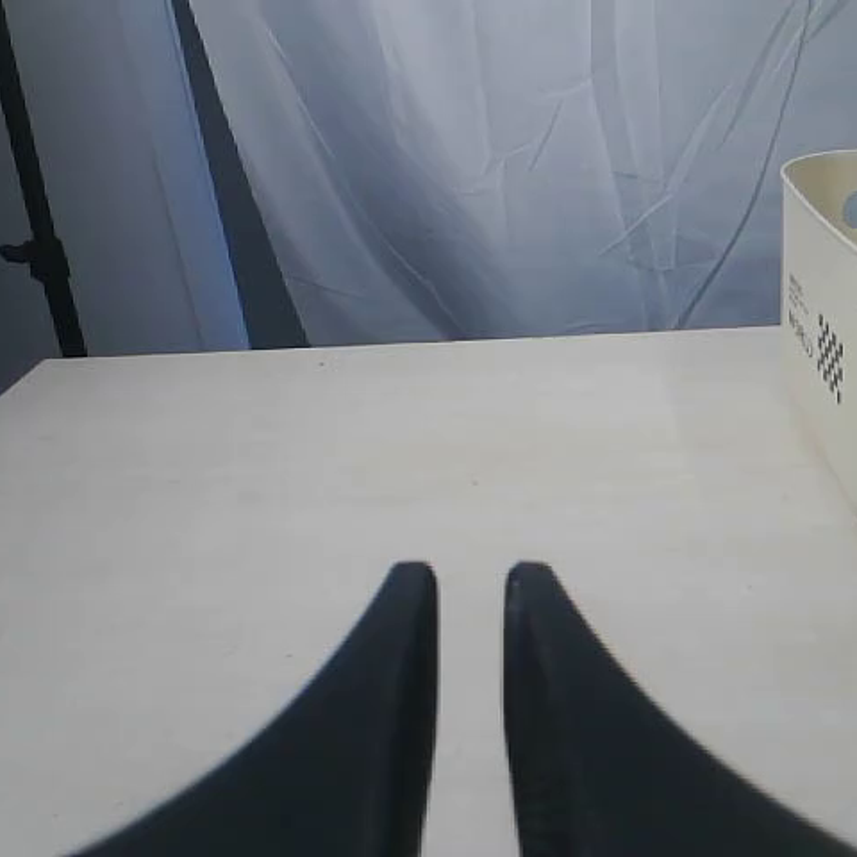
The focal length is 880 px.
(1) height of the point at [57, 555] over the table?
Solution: ~0.0cm
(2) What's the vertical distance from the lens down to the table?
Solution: ~27.8cm
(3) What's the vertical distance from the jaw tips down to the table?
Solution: ~19.6cm
